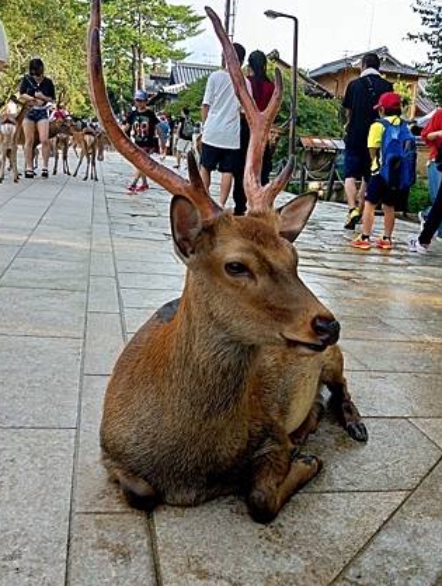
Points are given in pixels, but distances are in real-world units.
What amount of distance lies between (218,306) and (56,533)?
72 cm

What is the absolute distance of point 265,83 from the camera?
7062 millimetres

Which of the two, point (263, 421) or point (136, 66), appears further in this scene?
point (136, 66)

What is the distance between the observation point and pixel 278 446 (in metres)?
2.13

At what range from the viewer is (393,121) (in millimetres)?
7047

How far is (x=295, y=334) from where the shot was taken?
1805 millimetres

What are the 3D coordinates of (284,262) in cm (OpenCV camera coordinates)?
(17, -8, 193)

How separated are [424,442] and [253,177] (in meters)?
1.15

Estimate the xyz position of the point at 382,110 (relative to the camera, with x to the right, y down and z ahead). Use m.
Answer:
(1.69, -1.92, 7.35)

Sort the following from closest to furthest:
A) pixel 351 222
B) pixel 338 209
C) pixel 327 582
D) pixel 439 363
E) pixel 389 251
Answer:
pixel 327 582, pixel 439 363, pixel 389 251, pixel 351 222, pixel 338 209

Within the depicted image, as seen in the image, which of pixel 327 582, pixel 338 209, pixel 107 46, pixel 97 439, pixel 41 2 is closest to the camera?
pixel 327 582

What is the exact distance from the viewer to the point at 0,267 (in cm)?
487

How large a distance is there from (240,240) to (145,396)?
547 mm

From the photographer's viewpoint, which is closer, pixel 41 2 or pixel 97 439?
pixel 97 439

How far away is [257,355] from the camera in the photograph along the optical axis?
2.06 m

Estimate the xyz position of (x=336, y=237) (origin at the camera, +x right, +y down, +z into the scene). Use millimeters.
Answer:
(1363, -657, 8335)

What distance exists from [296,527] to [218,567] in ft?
1.00

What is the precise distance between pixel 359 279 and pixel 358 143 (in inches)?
106

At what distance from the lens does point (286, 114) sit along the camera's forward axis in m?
21.1

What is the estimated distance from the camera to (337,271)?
6.04 metres

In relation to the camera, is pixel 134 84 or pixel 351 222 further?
pixel 134 84

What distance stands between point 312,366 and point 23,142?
11364 mm

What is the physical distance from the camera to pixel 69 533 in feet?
6.01
